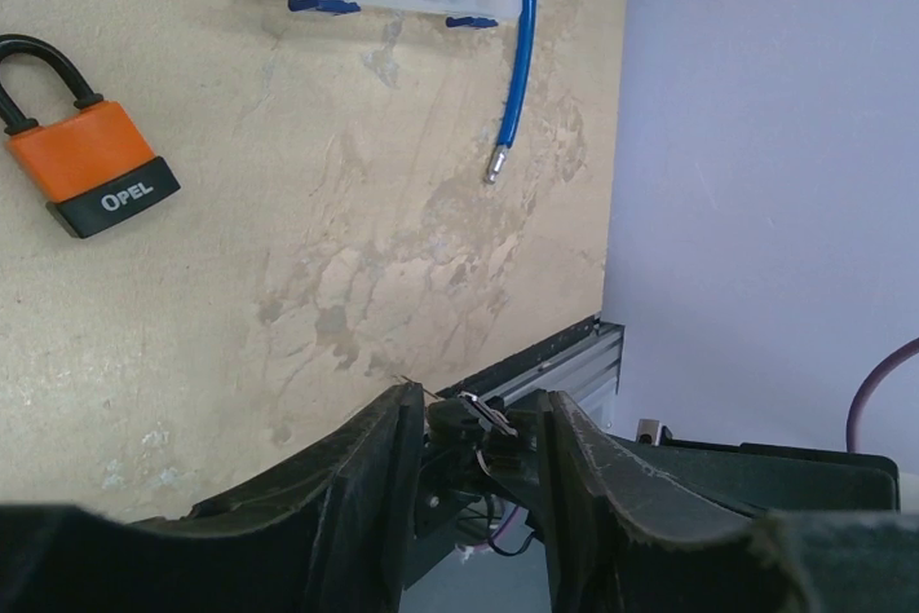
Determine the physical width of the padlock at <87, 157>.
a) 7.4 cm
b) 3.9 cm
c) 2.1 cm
b
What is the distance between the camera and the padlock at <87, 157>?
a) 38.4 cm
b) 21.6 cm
b
